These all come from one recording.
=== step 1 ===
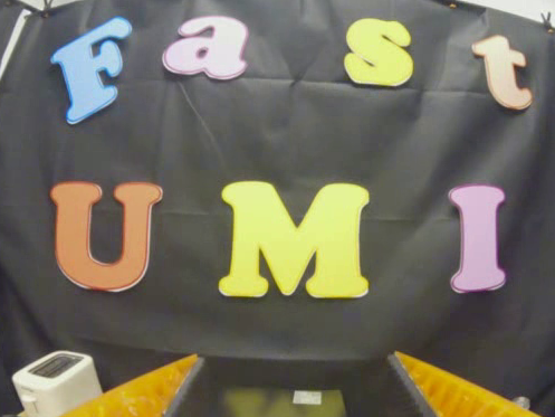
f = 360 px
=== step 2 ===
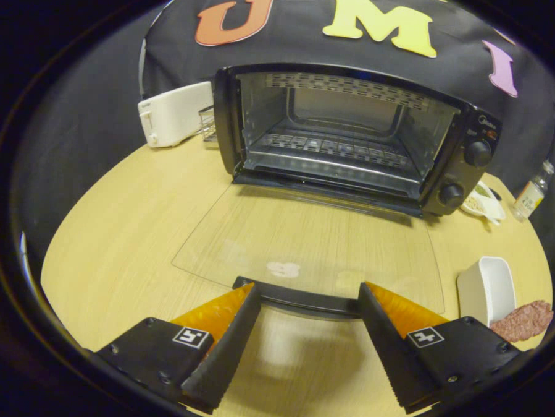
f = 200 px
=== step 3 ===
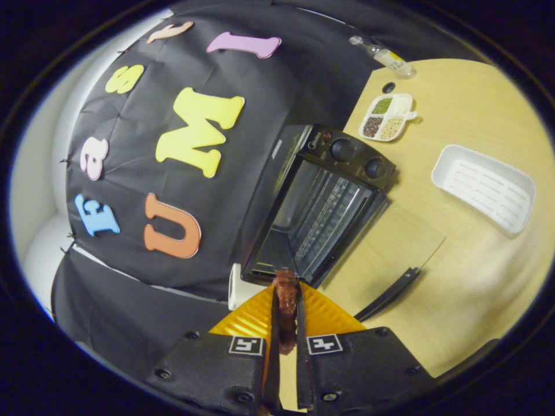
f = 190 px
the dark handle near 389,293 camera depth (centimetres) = 19
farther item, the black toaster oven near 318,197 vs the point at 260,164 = point at 260,164
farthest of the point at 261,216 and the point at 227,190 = point at 227,190
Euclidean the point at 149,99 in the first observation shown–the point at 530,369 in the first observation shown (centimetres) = 132
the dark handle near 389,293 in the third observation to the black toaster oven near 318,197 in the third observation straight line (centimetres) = 32
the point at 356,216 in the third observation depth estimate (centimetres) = 32
